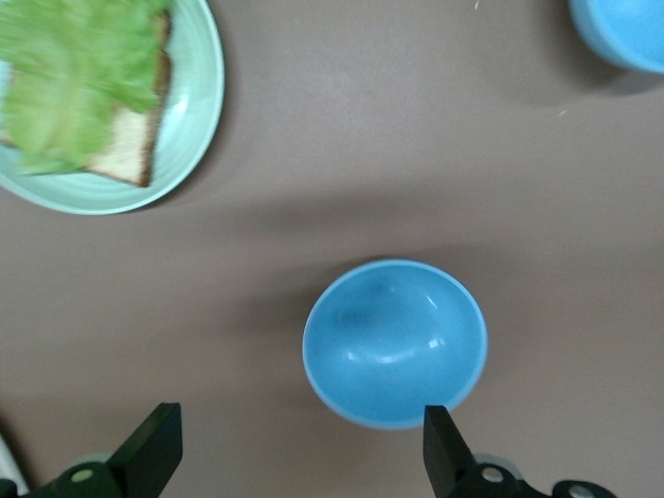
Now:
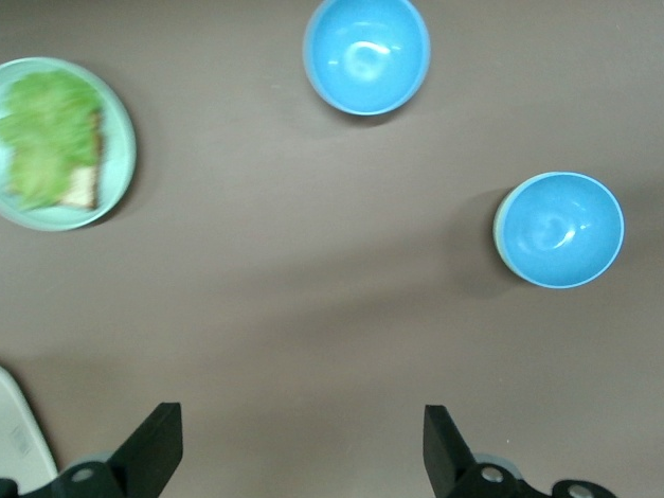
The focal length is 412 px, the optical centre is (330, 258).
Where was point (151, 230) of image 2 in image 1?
[235, 227]
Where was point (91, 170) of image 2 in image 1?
[148, 117]
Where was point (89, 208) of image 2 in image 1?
[138, 183]
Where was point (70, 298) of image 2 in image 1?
[94, 319]
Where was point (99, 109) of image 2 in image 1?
[169, 10]
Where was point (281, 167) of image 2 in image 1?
[462, 146]
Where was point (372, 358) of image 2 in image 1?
[538, 442]
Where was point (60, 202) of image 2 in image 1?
[90, 169]
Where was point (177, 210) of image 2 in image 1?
[281, 198]
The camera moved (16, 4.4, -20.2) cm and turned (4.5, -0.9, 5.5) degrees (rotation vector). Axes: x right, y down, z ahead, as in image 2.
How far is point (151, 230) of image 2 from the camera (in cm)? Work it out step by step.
Same point in image 1: (235, 227)
Lens distortion: small
Corrected for the turn = (235, 227) rotated by (-4.5, 0.9, -5.5) degrees = (241, 268)
Parallax in x = 241 - 151 = 90 px
Pixels from centre = 241 - 330 = -89 px
Depth = (focal length × move right - pixels from centre × move ahead) / parallax = (412 × 16 - (-89) × (-20.2)) / 90 = (6592 - 1797.8) / 90 = 4794.2 / 90 = 53.3 cm
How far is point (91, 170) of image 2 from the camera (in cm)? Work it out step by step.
Same point in image 1: (148, 117)
Lens distortion: small
Corrected for the turn = (148, 117) rotated by (-4.5, 0.9, -5.5) degrees = (149, 170)
Parallax in x = 149 - 91 = 58 px
Pixels from centre = 149 - 330 = -181 px
Depth = (focal length × move right - pixels from centre × move ahead) / parallax = (412 × 16 - (-181) × (-20.2)) / 58 = (6592 - 3656.2) / 58 = 2935.8 / 58 = 50.6 cm
